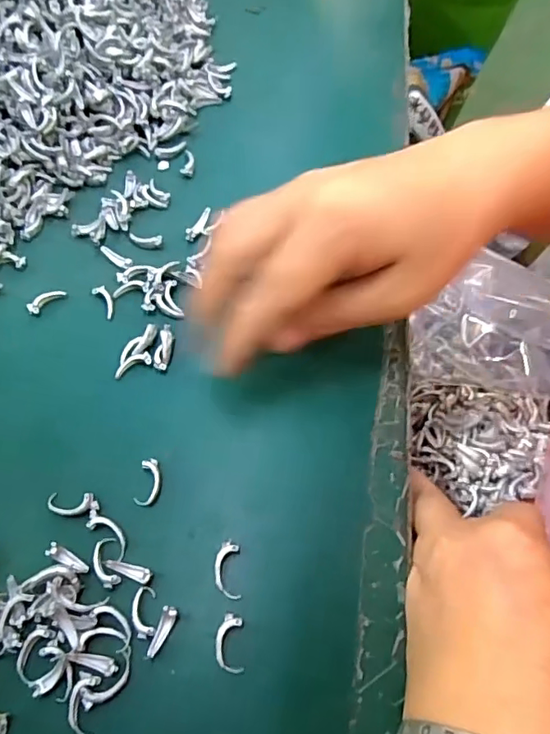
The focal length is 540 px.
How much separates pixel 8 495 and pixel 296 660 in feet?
0.48

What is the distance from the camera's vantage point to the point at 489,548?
0.20 meters

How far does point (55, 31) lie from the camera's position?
0.32 metres

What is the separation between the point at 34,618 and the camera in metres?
0.21

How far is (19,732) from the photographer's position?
0.633 ft

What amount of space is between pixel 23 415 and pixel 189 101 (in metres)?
0.22

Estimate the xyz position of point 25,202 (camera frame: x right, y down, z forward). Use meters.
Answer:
(-0.144, -0.094, 0.310)

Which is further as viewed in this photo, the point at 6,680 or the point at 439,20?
the point at 439,20

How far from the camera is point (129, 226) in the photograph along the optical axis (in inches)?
12.05

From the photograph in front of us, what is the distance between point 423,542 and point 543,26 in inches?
67.01

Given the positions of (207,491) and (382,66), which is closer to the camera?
(207,491)

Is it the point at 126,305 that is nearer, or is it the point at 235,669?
the point at 235,669

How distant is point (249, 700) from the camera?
201 millimetres

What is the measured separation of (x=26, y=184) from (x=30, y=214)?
0.68 inches

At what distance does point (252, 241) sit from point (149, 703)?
186 millimetres

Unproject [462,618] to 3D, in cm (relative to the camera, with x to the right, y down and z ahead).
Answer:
(6.5, 8.8, 18.9)

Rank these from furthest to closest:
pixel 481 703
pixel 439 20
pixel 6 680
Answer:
pixel 439 20 → pixel 6 680 → pixel 481 703

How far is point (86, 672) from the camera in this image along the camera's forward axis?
0.20 meters

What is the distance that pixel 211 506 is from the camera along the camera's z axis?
0.24m

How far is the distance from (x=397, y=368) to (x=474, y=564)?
10.0cm

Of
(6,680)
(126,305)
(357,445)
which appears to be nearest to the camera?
(6,680)

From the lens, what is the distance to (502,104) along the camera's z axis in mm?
1544

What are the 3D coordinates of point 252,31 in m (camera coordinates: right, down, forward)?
(-0.017, -0.223, 0.382)
